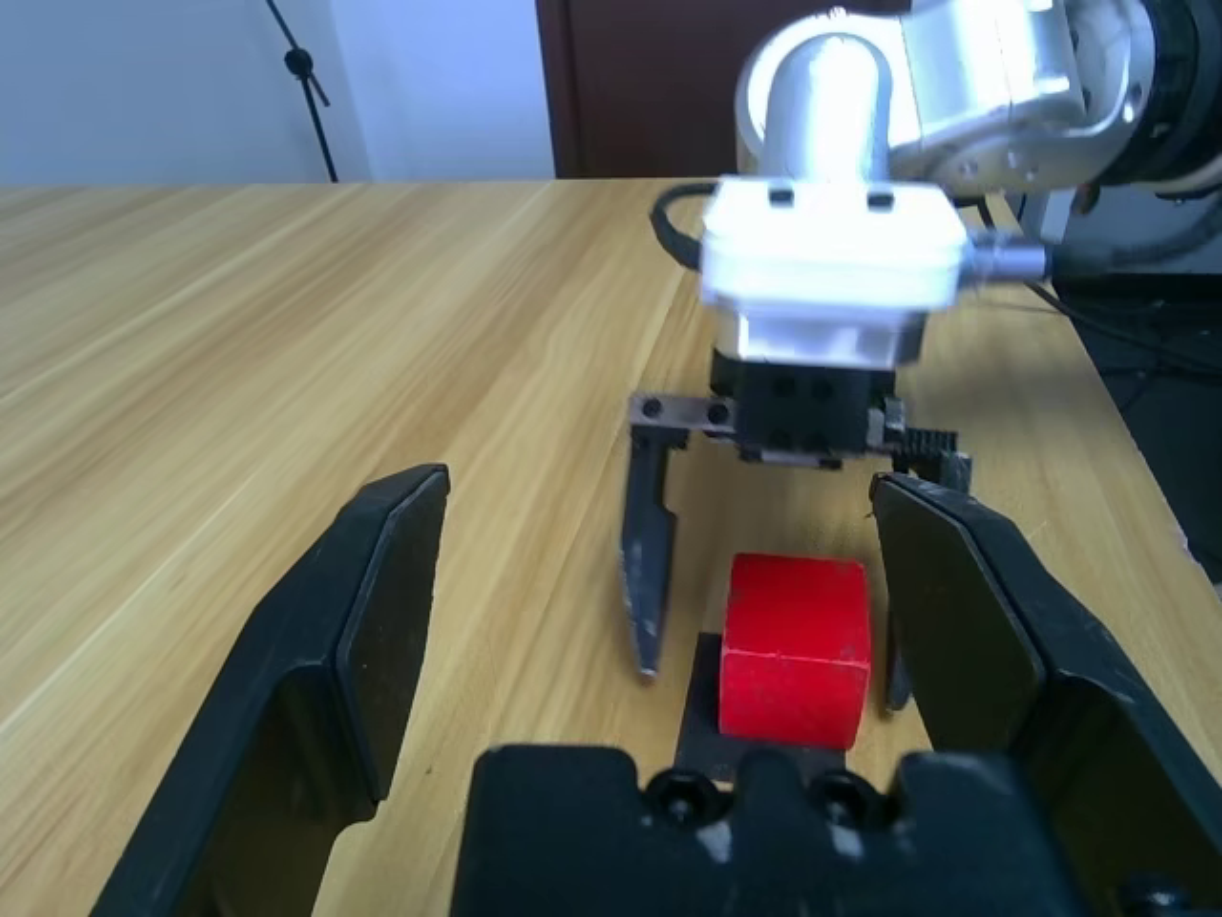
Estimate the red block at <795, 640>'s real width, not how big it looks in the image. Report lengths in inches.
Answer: 1.5in.
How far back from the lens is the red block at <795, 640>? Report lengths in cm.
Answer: 20.9cm.
